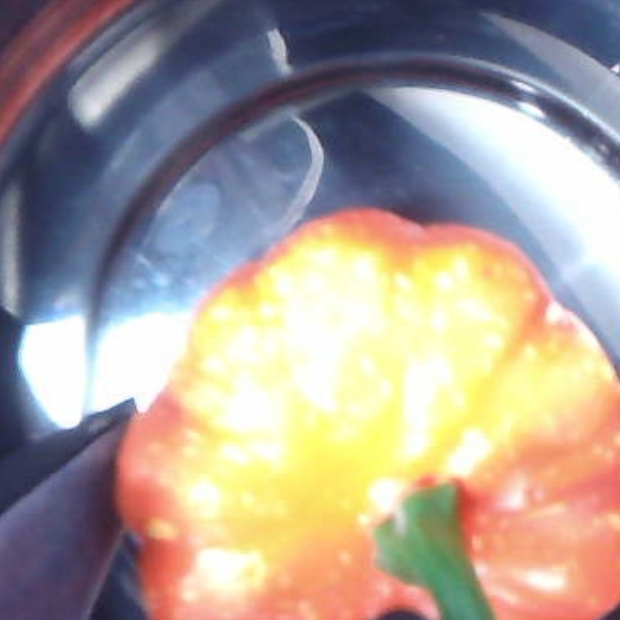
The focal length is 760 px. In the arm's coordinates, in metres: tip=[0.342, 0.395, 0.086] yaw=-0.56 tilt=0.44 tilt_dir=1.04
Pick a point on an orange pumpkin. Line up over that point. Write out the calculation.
Orange pumpkin: at (344, 374)
Spot straight below the gripper: (388, 415)
Error right in the image ≈ -0.006 m
Error up in the image ≈ 0.009 m
Image right, in the arm's axes = (cos(yaw), sin(yaw)) = (cos(-0.56), sin(-0.56)) = (0.847, -0.531)
Image up, in the arm's axes = (-sin(yaw), cos(yaw)) = (0.531, 0.847)
Move = error right * image right + error up * image up = -0.006 * (0.847, -0.531) + 0.009 * (0.531, 0.847) = (0.000, 0.011) m
New position = tip + move = (0.342, 0.395) + (0.000, 0.011) = (0.342, 0.406) m
Length of the move = sqrt(0.000^2 + 0.011^2) = 0.011 m
Lined up before moving (within 0.02 m)? 0.011 < 0.02, so yes
